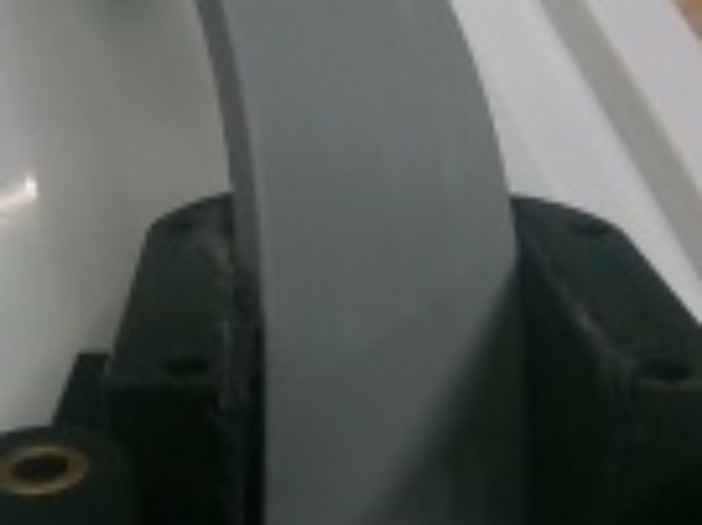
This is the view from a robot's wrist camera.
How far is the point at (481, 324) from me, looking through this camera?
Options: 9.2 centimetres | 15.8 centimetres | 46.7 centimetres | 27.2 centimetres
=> 9.2 centimetres
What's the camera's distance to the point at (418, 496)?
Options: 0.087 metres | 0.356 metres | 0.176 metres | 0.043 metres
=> 0.087 metres
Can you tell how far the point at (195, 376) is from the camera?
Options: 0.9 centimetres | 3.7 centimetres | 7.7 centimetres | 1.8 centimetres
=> 7.7 centimetres
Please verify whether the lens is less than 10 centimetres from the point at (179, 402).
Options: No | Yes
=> Yes
